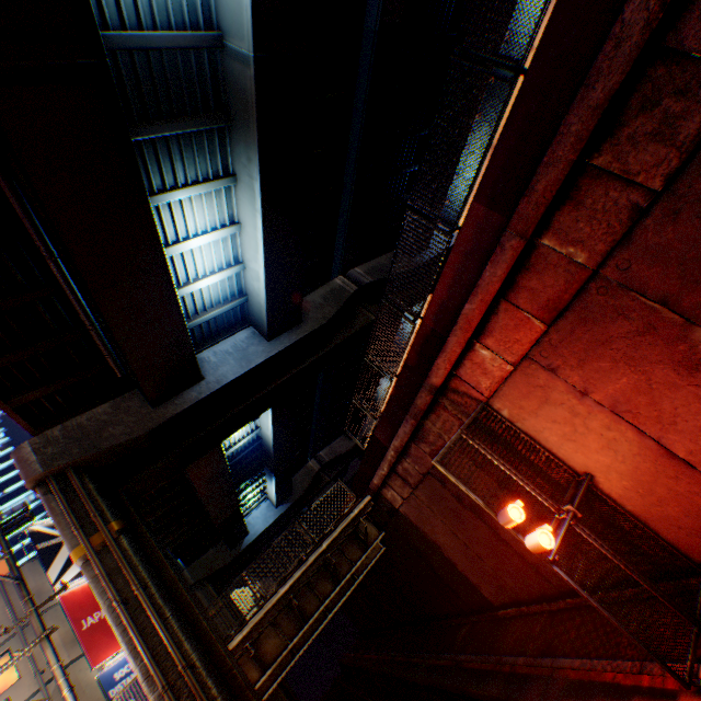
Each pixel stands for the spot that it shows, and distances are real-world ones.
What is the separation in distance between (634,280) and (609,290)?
1.09 feet

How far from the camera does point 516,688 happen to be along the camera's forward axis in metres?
8.83

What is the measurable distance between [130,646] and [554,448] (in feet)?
40.1

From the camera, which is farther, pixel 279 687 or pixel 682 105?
pixel 279 687

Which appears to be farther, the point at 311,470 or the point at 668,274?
the point at 311,470

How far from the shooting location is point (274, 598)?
40.8ft

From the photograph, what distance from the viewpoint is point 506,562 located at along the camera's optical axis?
10.8m

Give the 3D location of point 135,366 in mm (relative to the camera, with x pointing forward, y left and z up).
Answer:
(11672, 7167, -529)

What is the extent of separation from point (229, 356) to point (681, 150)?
49.0 feet

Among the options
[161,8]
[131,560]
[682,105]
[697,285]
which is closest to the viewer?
[682,105]

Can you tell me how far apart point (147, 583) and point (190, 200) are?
11843mm

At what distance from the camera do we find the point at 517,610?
1150 cm

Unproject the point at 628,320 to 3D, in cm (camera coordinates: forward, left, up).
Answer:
(531, -421, 46)

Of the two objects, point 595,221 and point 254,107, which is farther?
point 254,107

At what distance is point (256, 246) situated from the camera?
42.2 feet

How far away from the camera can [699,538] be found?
621 cm

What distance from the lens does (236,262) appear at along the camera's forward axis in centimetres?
1421

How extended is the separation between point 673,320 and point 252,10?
10359mm

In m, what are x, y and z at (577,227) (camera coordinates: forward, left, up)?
(5.14, -3.33, 1.81)

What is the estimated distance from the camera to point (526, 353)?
6.78 meters

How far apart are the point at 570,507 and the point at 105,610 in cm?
1256

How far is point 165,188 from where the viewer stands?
10.5m

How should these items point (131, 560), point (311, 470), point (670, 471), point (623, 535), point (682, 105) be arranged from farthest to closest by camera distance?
point (311, 470) > point (131, 560) > point (623, 535) > point (670, 471) > point (682, 105)
